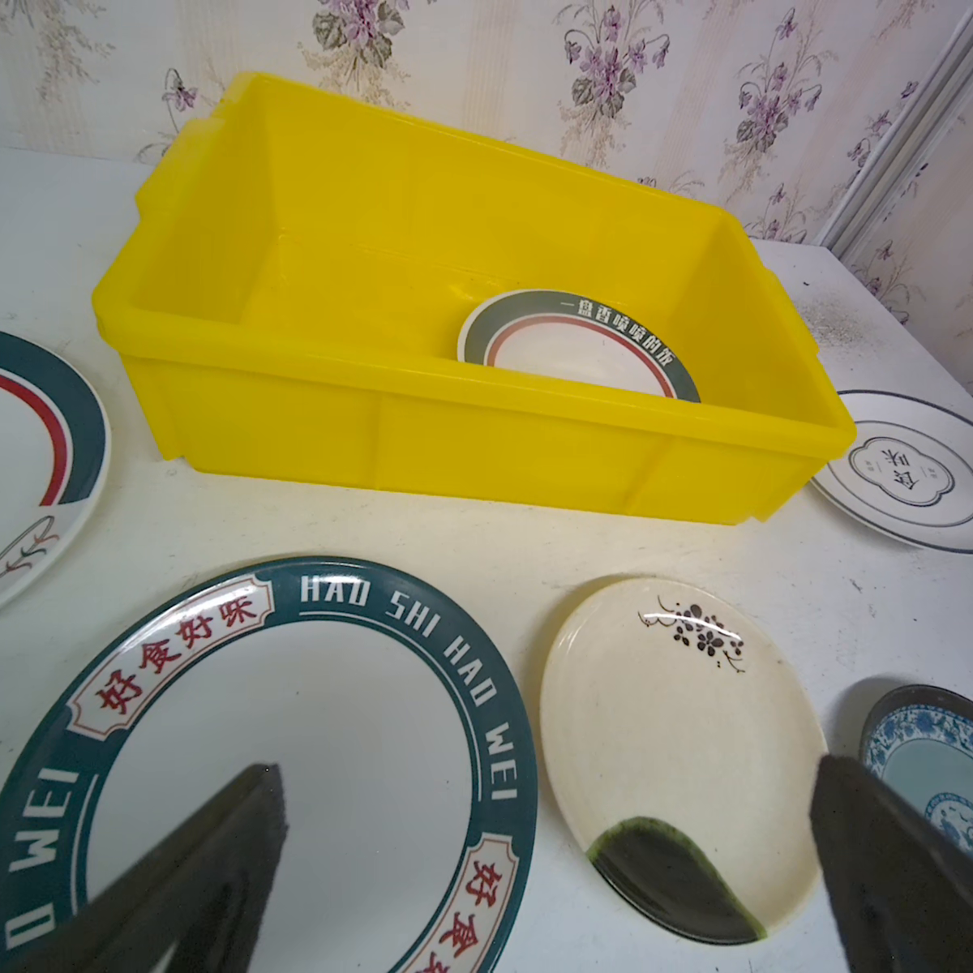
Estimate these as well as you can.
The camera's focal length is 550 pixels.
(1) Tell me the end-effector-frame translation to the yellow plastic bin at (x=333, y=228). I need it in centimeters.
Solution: left by 16 cm, up by 6 cm, forward by 39 cm
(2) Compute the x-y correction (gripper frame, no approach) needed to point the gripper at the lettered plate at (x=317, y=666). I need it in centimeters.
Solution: left by 10 cm, down by 9 cm
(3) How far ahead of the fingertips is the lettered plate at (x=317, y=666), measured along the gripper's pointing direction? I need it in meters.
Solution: 0.12 m
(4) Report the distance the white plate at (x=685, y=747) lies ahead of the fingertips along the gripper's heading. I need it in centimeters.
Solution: 12 cm
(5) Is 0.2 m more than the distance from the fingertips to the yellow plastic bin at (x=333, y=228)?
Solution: nope
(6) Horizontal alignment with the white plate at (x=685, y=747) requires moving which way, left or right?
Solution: right
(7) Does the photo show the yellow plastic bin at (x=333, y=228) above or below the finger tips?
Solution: above
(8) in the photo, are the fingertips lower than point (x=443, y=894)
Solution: nope
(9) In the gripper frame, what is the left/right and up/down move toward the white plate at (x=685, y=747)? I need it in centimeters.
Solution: right by 7 cm, down by 15 cm
